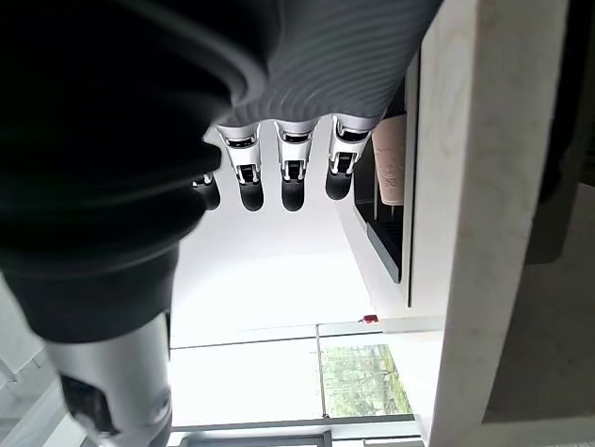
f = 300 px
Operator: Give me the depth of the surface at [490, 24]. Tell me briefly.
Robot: The distance between the lens and the surface at [490, 24] is 16.9 centimetres.
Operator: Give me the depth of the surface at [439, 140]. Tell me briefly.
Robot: The distance between the lens and the surface at [439, 140] is 24.2 centimetres.
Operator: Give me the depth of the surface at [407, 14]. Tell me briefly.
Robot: The distance between the lens and the surface at [407, 14] is 7.6 centimetres.
